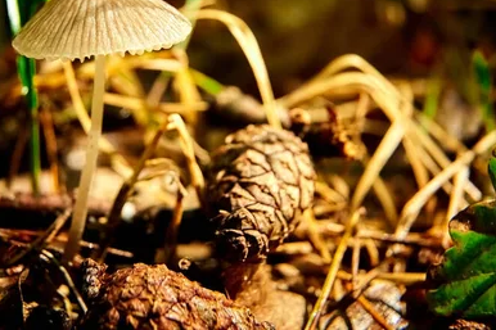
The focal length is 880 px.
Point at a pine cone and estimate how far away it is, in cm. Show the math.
Pixel: (258, 190)
Endpoints: (237, 261), (276, 130)
Size in the image = sqrt((276 - 237)^2 + (261 - 130)^2) = 137 px
Physical size ≈ 2.6 cm
Depth = focal length * physical size / size in the image = 880 * 2.6 / 137 = 16.7 cm
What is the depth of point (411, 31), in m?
0.270
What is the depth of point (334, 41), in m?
0.268
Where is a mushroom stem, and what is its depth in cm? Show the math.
Pixel: (88, 166)
Endpoints: (67, 263), (106, 55)
Size in the image = sqrt((106 - 67)^2 + (263 - 55)^2) = 212 px
Physical size ≈ 4.0 cm
Depth = focal length * physical size / size in the image = 880 * 4.0 / 212 = 16.6 cm
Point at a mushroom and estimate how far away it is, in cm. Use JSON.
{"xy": [98, 36], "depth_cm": 15.4}
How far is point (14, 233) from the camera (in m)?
0.176
